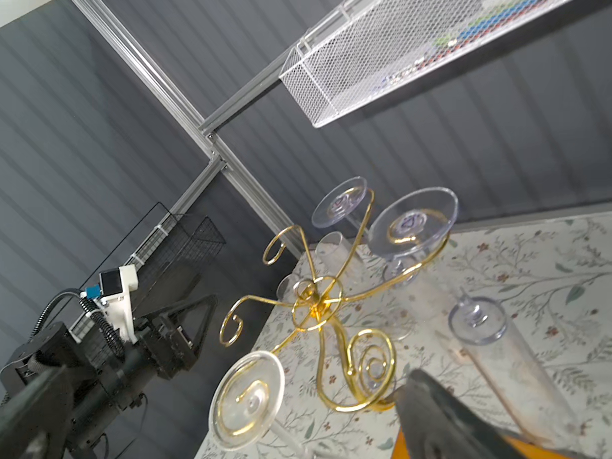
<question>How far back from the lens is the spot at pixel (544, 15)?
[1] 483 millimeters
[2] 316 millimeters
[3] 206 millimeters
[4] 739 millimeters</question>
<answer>[1] 483 millimeters</answer>
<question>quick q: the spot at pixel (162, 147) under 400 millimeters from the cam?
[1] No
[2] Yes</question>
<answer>[1] No</answer>
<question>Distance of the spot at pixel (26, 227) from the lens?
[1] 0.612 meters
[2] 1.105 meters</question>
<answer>[1] 0.612 meters</answer>
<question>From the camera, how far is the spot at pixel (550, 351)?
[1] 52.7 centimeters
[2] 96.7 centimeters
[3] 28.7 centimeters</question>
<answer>[1] 52.7 centimeters</answer>
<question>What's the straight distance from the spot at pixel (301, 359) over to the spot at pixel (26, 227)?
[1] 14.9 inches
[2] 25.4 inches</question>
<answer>[2] 25.4 inches</answer>
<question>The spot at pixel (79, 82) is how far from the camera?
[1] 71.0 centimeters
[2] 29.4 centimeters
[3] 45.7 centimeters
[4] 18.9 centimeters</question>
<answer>[1] 71.0 centimeters</answer>
